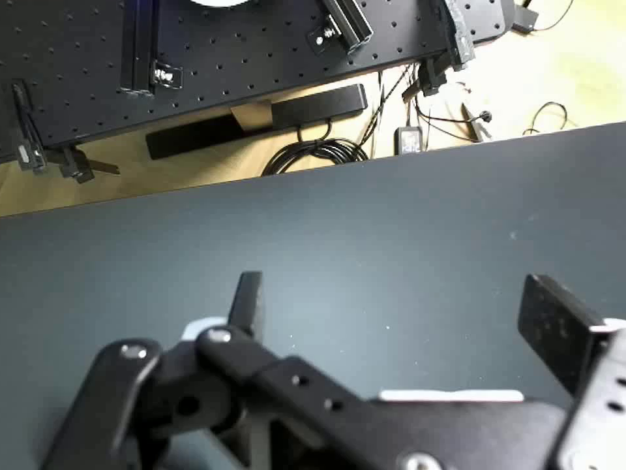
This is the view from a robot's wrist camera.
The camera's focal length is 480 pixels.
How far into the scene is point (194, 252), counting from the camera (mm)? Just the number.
583
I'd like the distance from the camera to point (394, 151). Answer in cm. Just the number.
136.5
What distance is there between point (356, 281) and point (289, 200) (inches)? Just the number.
5.2
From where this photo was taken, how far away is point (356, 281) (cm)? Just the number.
60.1
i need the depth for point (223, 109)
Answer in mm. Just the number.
591
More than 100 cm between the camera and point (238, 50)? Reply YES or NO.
NO.
